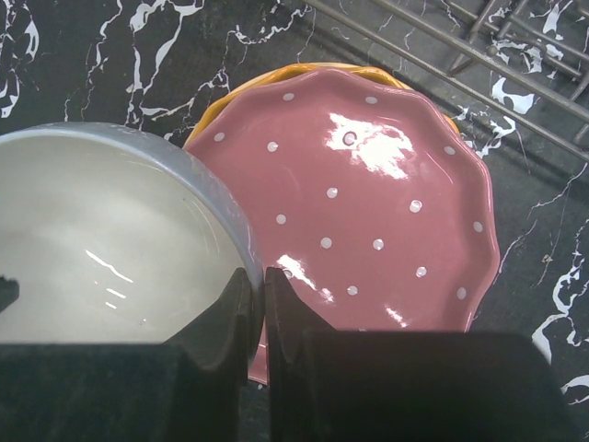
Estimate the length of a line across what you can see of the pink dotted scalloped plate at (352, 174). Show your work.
Real size ~ 17.8 cm
Edge pixels: (263, 86), (468, 323)
Size in pixels = sqrt((468 - 263)**2 + (323 - 86)**2) = 313 px
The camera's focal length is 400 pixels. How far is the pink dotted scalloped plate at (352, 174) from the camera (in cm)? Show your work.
Depth = focal length * real size / size in pixels = 400 * 17.8 / 313 = 22.7 cm
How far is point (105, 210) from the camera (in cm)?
16.3
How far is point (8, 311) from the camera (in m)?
0.157
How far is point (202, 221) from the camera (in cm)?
16.0
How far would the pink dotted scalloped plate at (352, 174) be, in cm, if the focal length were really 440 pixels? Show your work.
Depth = focal length * real size / size in pixels = 440 * 17.8 / 313 = 25.0 cm
